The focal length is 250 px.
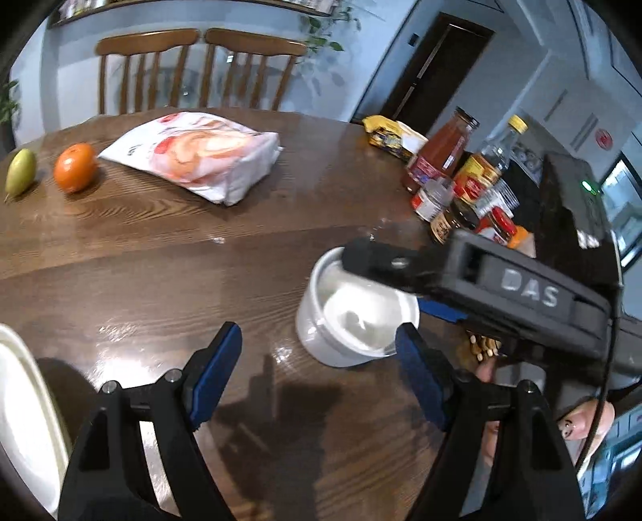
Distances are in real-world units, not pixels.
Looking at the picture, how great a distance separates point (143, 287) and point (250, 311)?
9.2 centimetres

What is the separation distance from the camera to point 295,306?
0.659 ft

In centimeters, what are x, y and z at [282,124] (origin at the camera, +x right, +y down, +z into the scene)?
(-7.1, -24.6, 38.8)

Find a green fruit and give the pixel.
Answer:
(20, 172)

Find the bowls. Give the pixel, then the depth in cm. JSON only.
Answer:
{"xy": [357, 317], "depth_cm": 18.5}

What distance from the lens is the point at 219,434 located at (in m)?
0.121

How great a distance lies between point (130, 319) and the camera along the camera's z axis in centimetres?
13.8

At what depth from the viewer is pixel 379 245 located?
0.107 m

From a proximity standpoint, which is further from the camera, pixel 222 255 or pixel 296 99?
pixel 296 99

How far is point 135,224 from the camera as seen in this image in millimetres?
181

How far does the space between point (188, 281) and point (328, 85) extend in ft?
4.464

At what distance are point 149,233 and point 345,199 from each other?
0.776 feet

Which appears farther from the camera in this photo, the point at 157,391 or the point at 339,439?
the point at 339,439

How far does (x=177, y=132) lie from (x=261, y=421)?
0.291m

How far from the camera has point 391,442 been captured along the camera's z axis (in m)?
0.155

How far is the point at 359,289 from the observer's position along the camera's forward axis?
18.7cm

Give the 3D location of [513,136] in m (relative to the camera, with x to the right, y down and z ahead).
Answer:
(0.317, -0.207, 0.274)

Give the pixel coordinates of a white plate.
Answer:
(20, 421)

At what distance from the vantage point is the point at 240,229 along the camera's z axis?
0.226 metres

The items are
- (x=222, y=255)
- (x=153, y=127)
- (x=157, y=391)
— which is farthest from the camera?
(x=153, y=127)
